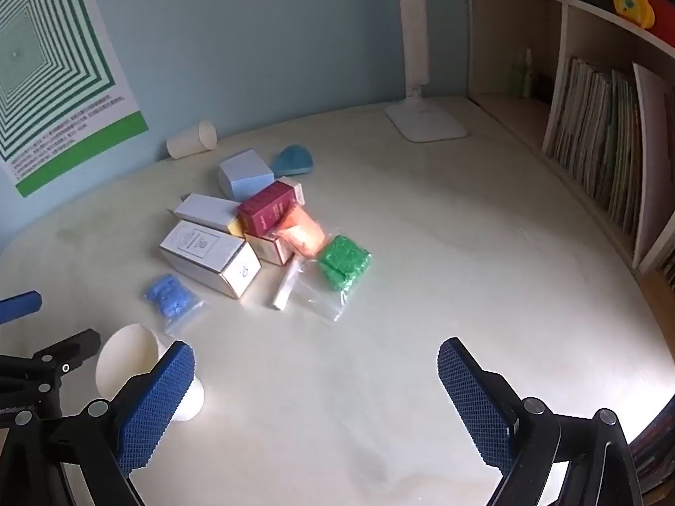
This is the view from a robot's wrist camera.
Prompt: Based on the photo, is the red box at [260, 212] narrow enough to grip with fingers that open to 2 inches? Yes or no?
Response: Yes

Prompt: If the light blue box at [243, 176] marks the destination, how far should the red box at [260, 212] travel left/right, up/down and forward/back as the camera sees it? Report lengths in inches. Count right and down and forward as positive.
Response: -1.6, -2.5, 3.5

